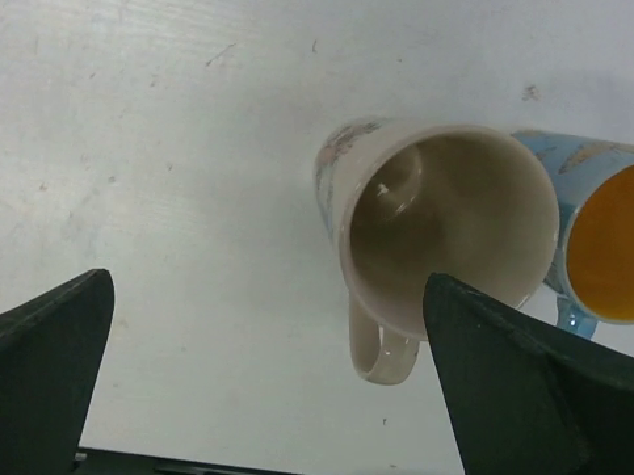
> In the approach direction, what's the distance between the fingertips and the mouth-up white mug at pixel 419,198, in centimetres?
14.5 cm
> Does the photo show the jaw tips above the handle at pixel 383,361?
Yes
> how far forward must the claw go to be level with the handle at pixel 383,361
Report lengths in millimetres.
23 mm
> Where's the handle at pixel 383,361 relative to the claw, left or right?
Right
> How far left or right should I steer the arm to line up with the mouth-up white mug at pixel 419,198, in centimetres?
Right by 9.5 cm
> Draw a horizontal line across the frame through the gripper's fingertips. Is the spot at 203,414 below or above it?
Below
